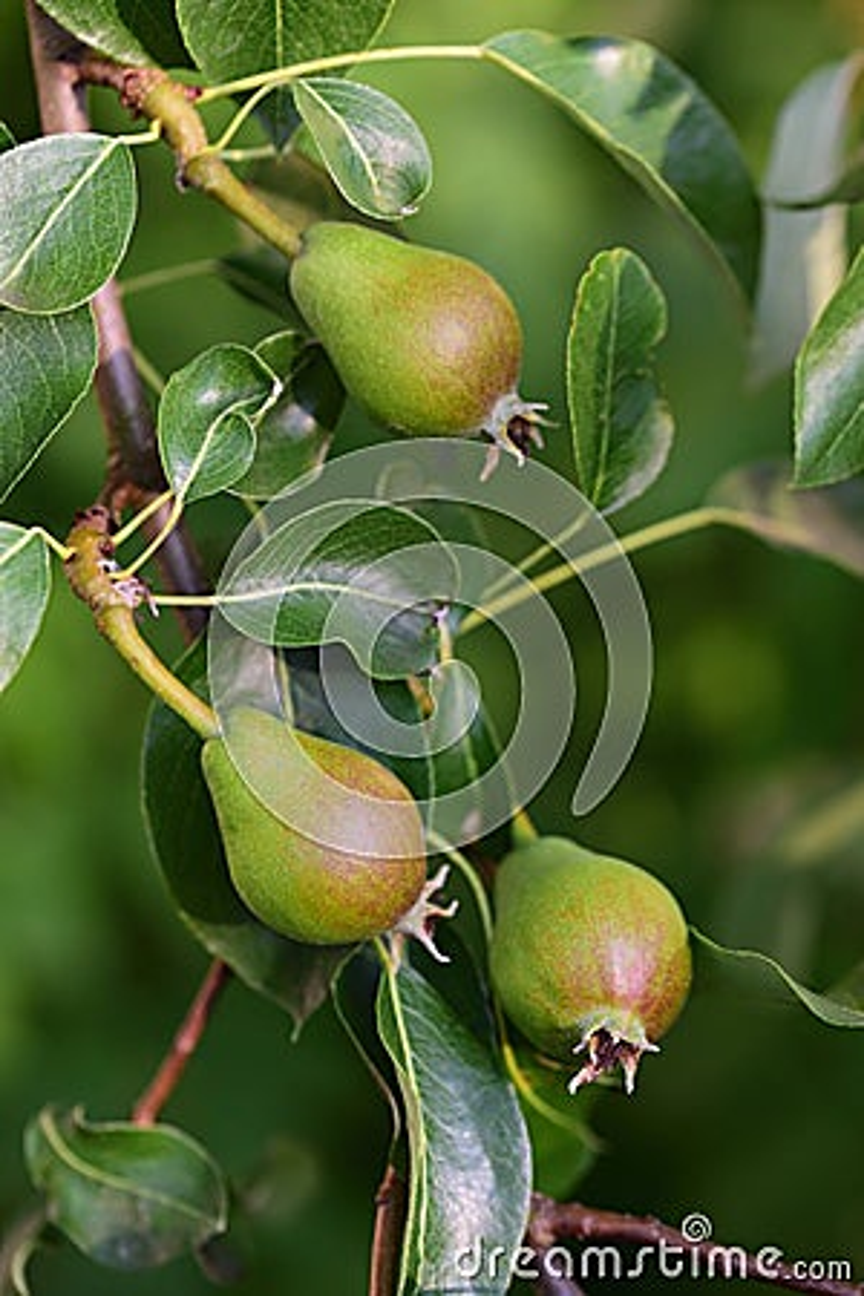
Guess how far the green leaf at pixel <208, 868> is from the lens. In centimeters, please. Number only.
52.1
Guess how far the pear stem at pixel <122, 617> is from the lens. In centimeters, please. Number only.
47.0
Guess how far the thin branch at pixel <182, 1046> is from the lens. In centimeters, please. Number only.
57.5
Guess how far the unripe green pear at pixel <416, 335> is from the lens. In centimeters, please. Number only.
48.4
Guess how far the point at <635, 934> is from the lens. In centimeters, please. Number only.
48.1
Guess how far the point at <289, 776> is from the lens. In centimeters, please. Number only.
46.8
